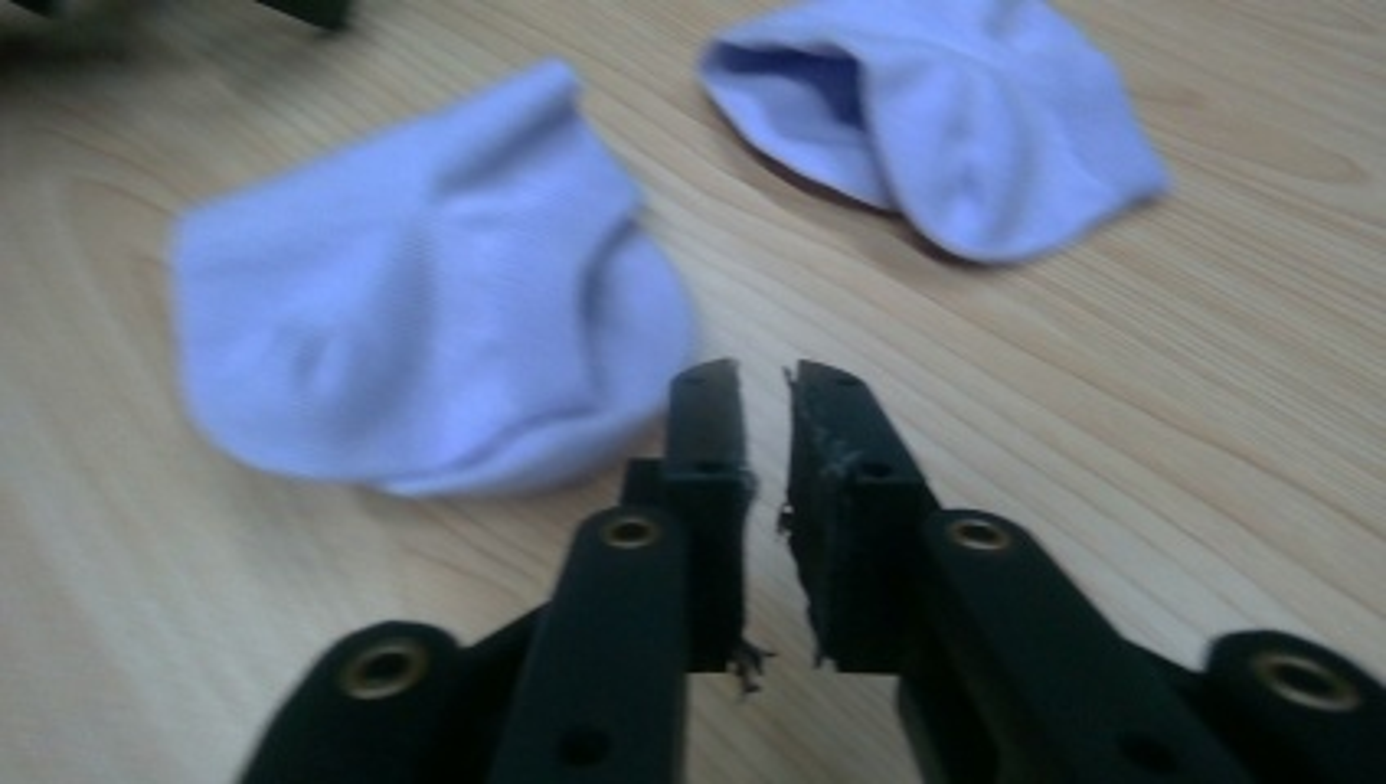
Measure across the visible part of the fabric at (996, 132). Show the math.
Physical size ≈ 9.8 cm
Edge pixels: (740, 132), (1139, 132)
Size in pixels = 1139 − 740 = 399 px
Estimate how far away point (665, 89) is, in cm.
19.8
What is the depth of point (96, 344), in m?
0.158
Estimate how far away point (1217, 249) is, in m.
0.166
